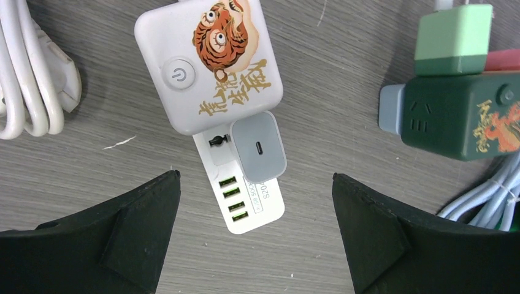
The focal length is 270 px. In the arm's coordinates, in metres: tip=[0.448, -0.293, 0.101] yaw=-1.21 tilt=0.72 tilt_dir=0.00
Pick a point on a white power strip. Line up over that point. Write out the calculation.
White power strip: at (251, 205)
Where the gripper would land: (252, 177)
Error right in the picture ≈ 0.011 m
Error up in the picture ≈ -0.037 m
Picture right, in the arm's axes = (cos(yaw), sin(yaw)) = (cos(-1.21), sin(-1.21)) = (0.353, -0.936)
Picture up, in the arm's axes = (-sin(yaw), cos(yaw)) = (0.936, 0.353)
Move = error right × picture right + error up × picture up = 0.011 × (0.353, -0.936) + (-0.037) × (0.936, 0.353) = (-0.031, -0.023) m
New position = tip + move = (0.448, -0.293) + (-0.031, -0.023) = (0.417, -0.316) m
Distance to move = √((-0.031)² + (-0.023)²) = 0.039 m
Lined up before the move (within 0.02 m)? 0.039 ≥ 0.02, so no
